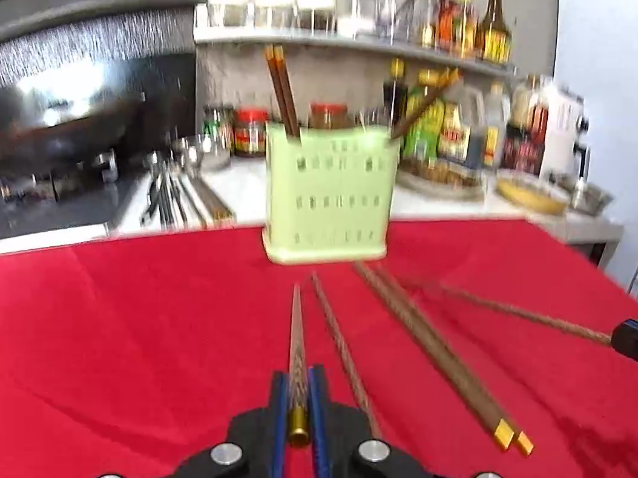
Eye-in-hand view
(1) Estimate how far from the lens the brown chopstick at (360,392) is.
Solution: 25.1 cm
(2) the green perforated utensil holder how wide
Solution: 13.6 cm
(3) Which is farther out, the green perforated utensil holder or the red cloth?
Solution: The green perforated utensil holder
